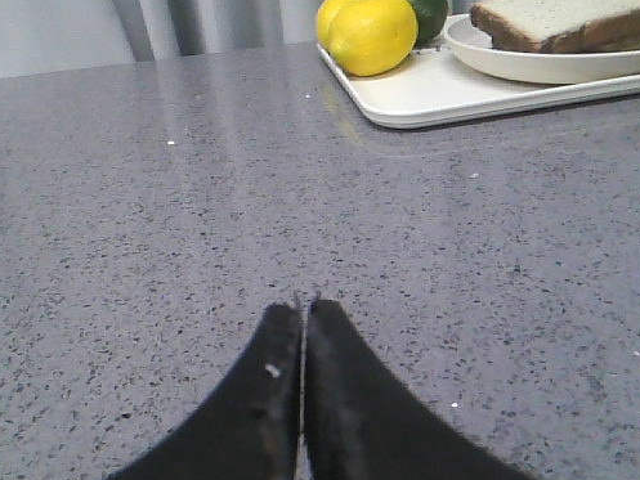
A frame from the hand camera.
What's the distance to point (482, 113) from the camera position? Answer in a sentence.
=> The depth of point (482, 113) is 0.404 meters.
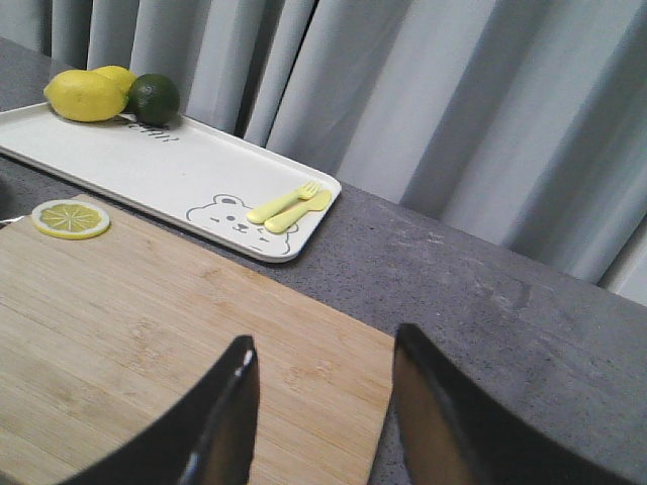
What's the distance to point (529, 322) from the camera position? Answer in a sentence.
=> The depth of point (529, 322) is 0.547 meters.
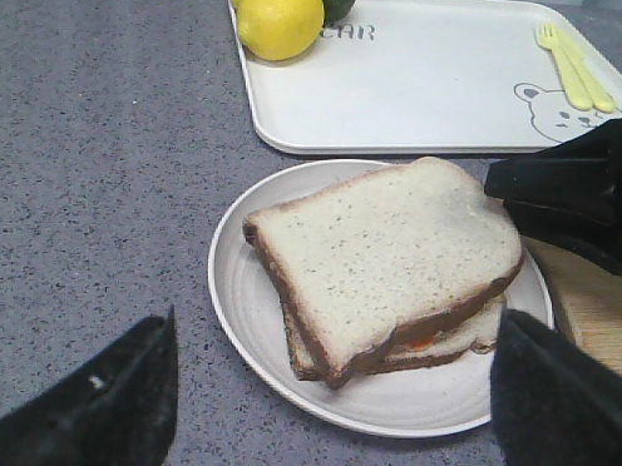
What's the distance to point (77, 133) from the camera position? Answer in a sentence.
=> The depth of point (77, 133) is 0.430 meters.
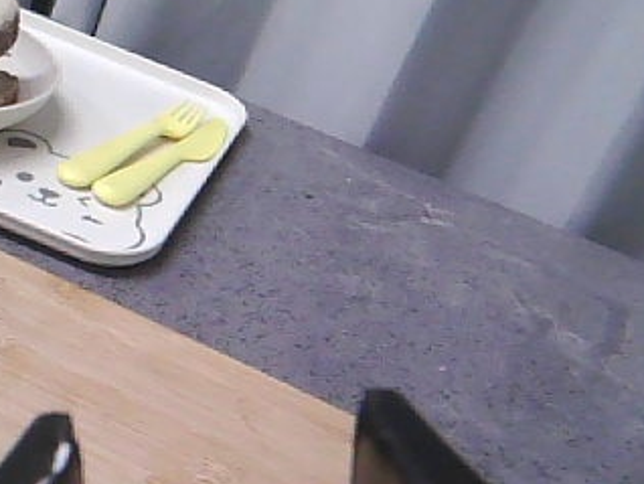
What's the distance to point (620, 29) from the camera position? Answer in a sentence.
=> The depth of point (620, 29) is 0.699 meters.
